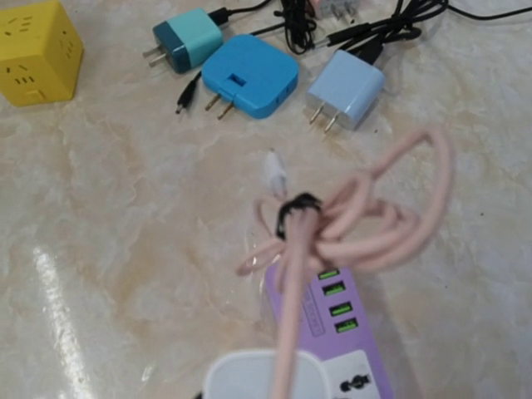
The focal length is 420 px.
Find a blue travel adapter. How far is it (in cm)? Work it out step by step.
Location: (250, 74)
Edges: (203, 77), (298, 75)
Apparent size = √((298 − 203)² + (77 − 75)²) = 95 px
Real size ≈ 7.2 cm
Distance from the camera = focal length × real size / apparent size = 420 × 7.2 / 95 = 31.8 cm
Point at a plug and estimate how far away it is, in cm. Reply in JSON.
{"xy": [187, 39], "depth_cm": 31.3}
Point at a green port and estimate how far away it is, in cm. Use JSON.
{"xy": [350, 324], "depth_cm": 22.7}
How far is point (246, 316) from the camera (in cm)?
26.1
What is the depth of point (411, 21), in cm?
30.8
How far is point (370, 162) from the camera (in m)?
0.298
